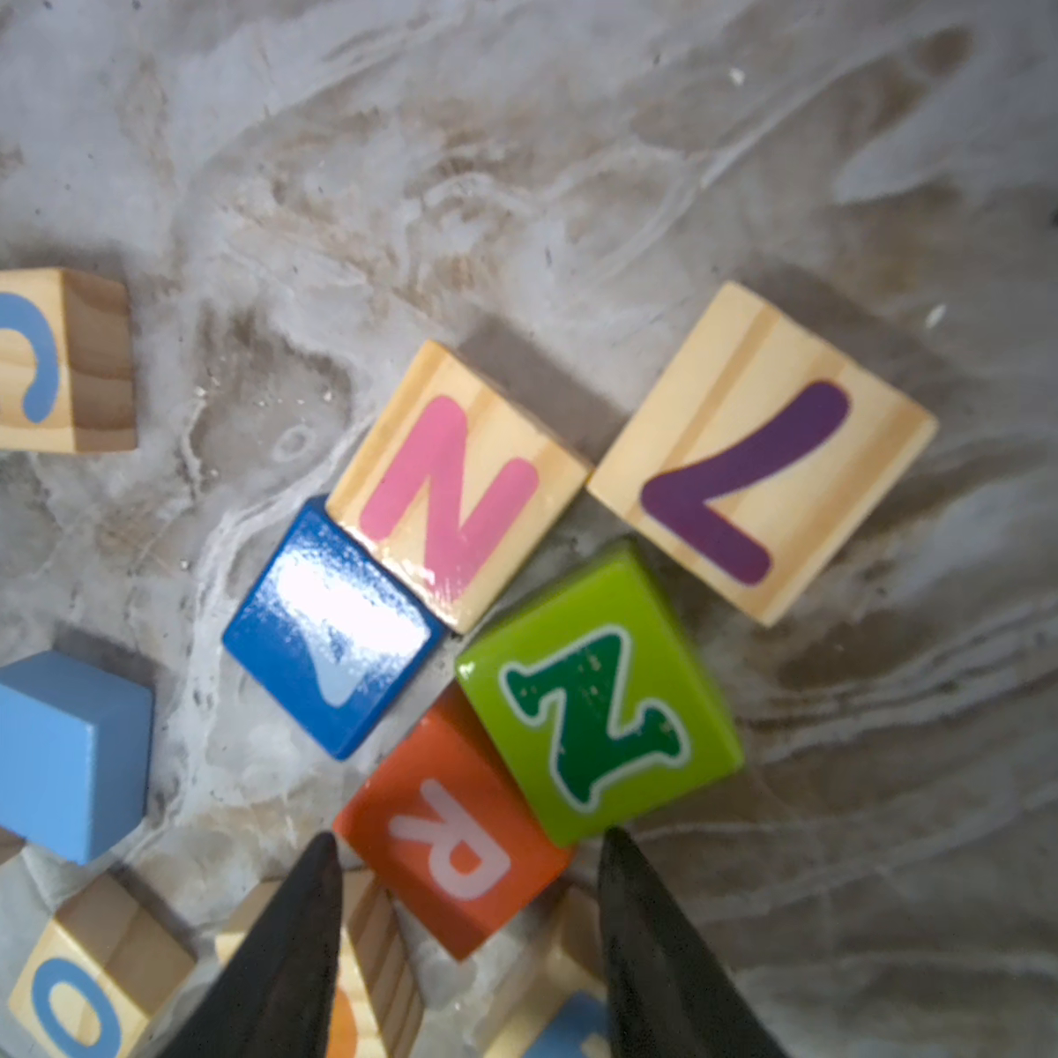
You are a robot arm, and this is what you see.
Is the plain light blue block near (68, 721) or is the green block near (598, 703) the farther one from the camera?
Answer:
plain light blue block
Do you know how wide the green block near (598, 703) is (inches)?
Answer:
1.2
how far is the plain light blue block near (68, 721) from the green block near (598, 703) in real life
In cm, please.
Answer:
10.0
